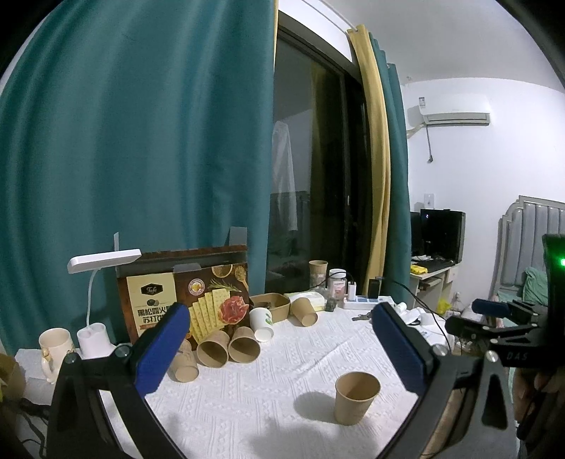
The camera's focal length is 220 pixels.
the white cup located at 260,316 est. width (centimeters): 5.9
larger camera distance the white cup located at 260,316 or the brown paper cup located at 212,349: white cup
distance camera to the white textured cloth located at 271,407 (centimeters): 31.8
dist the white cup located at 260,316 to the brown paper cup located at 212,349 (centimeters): 16.6
